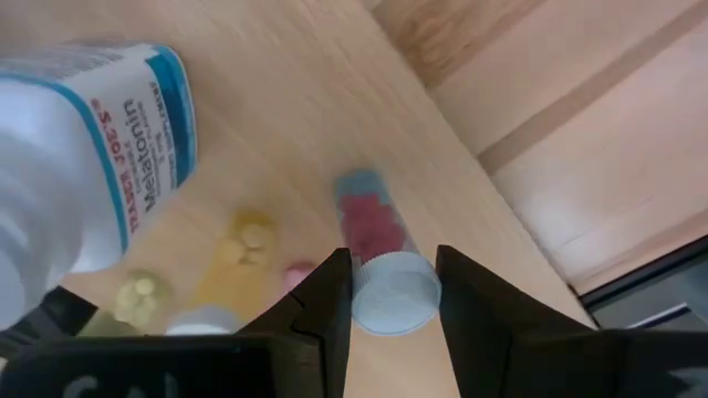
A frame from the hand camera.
Operator: To tow the bottle at (100, 136) farther from the white cap at (396, 282), which way should the robot drag it, left or right?
a) left
b) right
Robot: a
Operator: Which sits closer to the frame's right border: the white cap at (396, 282) or the bottle at (100, 136)?
a) the bottle
b) the white cap
Robot: b
